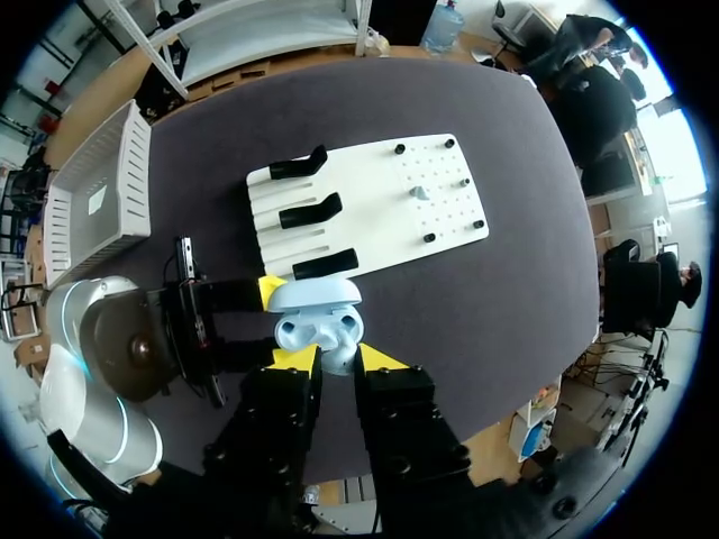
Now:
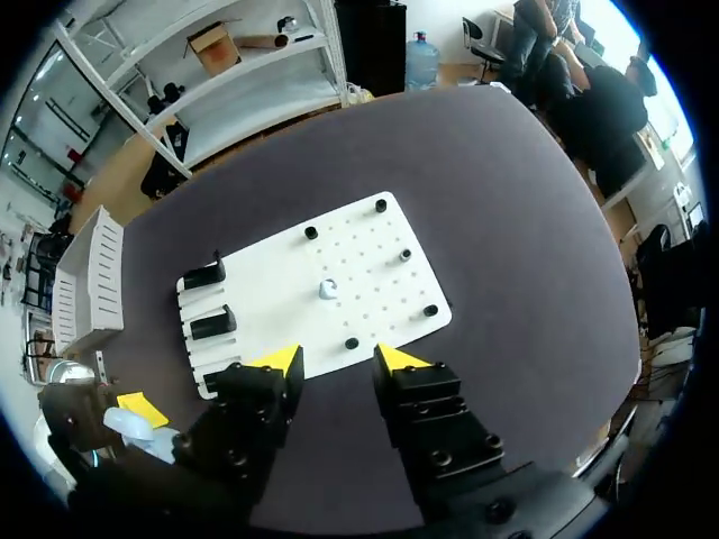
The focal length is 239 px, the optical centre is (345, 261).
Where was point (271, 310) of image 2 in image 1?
[362, 205]
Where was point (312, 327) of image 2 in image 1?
[396, 223]
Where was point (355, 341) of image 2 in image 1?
[433, 236]
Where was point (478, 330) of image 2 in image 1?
[502, 247]
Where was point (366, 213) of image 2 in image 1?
[438, 146]
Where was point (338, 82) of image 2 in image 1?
[360, 25]
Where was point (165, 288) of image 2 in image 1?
[223, 182]
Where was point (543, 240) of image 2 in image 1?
[544, 201]
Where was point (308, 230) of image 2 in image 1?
[399, 146]
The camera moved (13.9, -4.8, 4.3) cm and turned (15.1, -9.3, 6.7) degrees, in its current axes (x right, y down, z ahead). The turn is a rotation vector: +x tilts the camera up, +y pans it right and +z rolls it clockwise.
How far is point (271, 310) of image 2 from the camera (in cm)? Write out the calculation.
Match in image 1: (362, 205)
Lens distortion: small
With the camera's turn undone = (362, 205) rotated by (-15.1, 9.3, -6.7) degrees = (398, 265)
Parallax in x = 398 - 271 = 127 px
Pixels from centre = 398 - 345 = 53 px
Depth = (focal length * move right - pixels from centre * move ahead) / parallax = (239 * 13.9 - 53 * 4.3) / 127 = (3322.1 - 227.9) / 127 = 3094.2 / 127 = 24.4 cm
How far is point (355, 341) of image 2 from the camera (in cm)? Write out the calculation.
Match in image 1: (433, 236)
Lens distortion: small
With the camera's turn undone = (433, 236) rotated by (-15.1, 9.3, -6.7) degrees = (480, 287)
Parallax in x = 480 - 355 = 125 px
Pixels from centre = 480 - 345 = 135 px
Depth = (focal length * move right - pixels from centre * move ahead) / parallax = (239 * 13.9 - 135 * 4.3) / 125 = (3322.1 - 580.5) / 125 = 2741.6 / 125 = 21.9 cm
